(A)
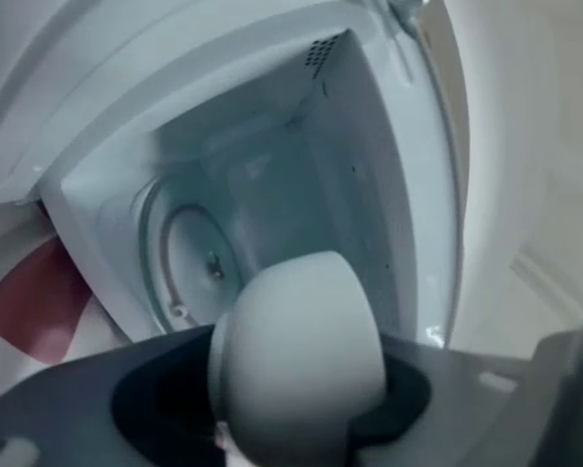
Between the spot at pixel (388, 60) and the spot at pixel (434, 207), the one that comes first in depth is the spot at pixel (388, 60).
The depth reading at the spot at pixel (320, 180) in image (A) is 0.32 m.
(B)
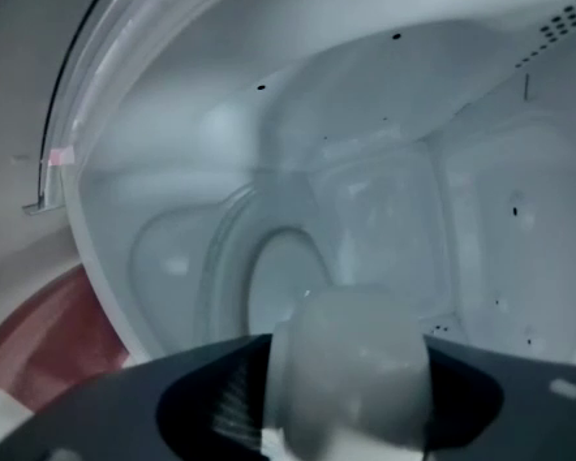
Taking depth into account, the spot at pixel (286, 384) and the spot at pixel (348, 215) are 0.24 m apart.
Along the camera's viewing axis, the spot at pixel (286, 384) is 0.07 m out.
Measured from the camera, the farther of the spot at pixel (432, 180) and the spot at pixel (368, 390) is the spot at pixel (432, 180).
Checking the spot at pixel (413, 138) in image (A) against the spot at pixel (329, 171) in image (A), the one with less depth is the spot at pixel (413, 138) in image (A).
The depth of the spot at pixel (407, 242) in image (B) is 0.25 m.
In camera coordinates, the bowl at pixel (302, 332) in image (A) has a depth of 0.08 m.
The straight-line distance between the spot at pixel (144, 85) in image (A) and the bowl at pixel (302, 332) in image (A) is 0.11 m.
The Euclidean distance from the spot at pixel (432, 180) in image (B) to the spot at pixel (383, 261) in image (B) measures 0.14 m.
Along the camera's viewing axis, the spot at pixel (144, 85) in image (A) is 0.05 m out.
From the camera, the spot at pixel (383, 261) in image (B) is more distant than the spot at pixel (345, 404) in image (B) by 0.22 m.
